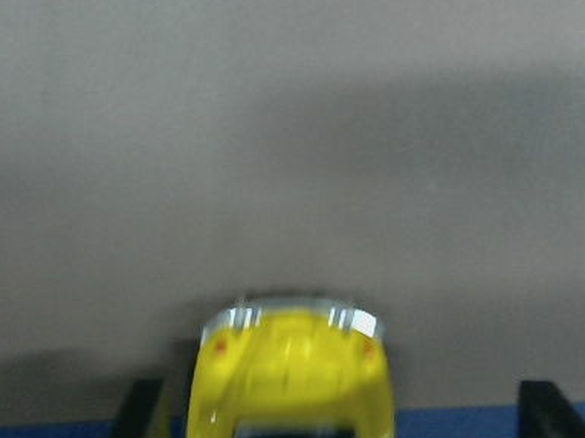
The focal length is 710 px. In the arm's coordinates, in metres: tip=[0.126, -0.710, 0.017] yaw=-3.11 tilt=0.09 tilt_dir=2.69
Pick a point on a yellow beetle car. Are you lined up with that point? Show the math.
Yellow beetle car: pixel (290, 411)
Going straight down, the gripper lands at: (338, 408)
Gap right in the image ≈ -0.011 m
Gap up in the image ≈ 0.001 m
Image right, in the arm's axes = (cos(yaw), sin(yaw)) = (cos(-3.11), sin(-3.11)) = (-1.000, -0.032)
Image up, in the arm's axes = (-sin(yaw), cos(yaw)) = (0.032, -1.000)
Move = gap right · image right + gap up · image up = -0.011 · (-1.000, -0.032) + 0.001 · (0.032, -1.000) = (0.011, -0.001) m
New position = tip + move = (0.126, -0.710) + (0.011, -0.001) = (0.137, -0.711) m
Length of the move = √(0.011² + (-0.001)²) = 0.011 m
Lined up (within 0.02 m)? 0.011 < 0.02, so yes
